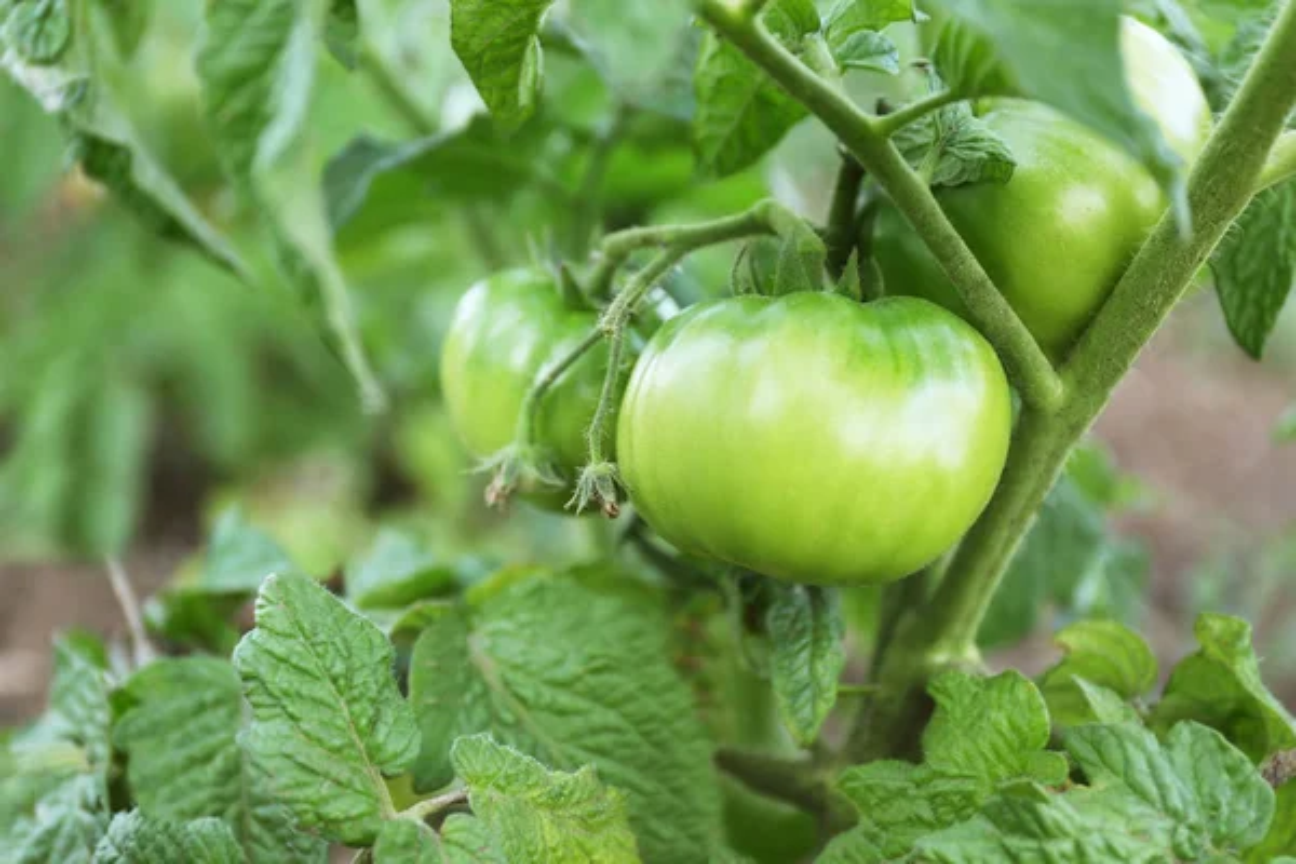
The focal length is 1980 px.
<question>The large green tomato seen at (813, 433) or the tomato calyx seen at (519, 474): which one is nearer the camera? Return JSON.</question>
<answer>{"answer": "large green tomato"}</answer>
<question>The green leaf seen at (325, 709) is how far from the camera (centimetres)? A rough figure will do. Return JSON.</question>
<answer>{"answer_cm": 40}</answer>
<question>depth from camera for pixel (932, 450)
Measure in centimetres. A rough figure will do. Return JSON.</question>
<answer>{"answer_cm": 38}</answer>
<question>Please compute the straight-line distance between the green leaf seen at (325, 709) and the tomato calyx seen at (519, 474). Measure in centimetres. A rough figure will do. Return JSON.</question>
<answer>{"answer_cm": 7}</answer>
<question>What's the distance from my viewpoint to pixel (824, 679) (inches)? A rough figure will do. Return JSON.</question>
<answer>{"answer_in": 17}</answer>
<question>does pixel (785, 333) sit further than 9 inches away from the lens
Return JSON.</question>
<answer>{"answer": true}</answer>
